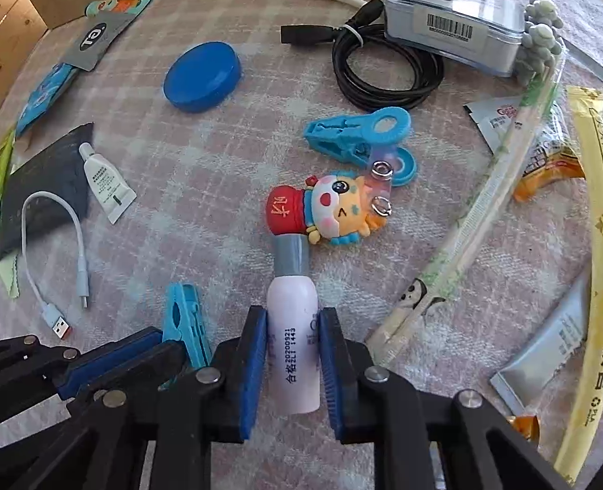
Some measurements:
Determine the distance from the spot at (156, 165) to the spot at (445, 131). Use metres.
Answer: Best guess: 0.159 metres.
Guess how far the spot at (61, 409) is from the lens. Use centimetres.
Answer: Maybe 15.6 centimetres.
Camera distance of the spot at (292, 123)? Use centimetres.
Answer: Looks like 15.2 centimetres.
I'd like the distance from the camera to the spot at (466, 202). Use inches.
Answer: Its depth is about 5.0 inches.
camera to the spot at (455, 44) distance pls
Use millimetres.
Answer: Close to 108 millimetres.
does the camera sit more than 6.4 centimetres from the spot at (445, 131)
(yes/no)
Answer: yes
